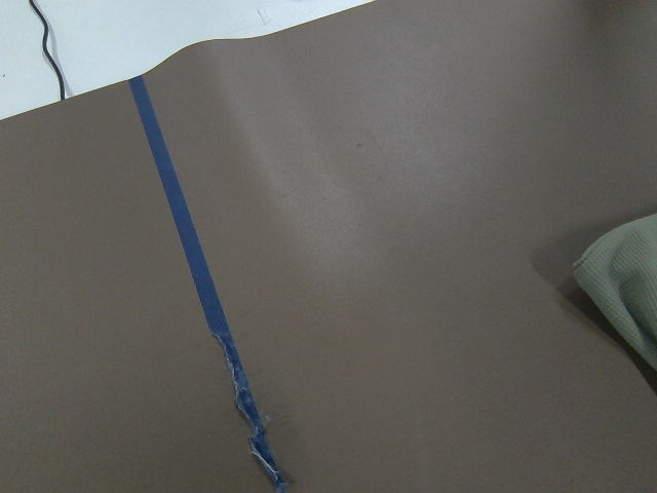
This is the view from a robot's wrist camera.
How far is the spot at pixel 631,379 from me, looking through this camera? 248 mm
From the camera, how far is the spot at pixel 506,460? 234 mm
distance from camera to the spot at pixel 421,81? 331 mm
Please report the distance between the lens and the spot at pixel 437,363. 254 mm
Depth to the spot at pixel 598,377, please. 249 mm
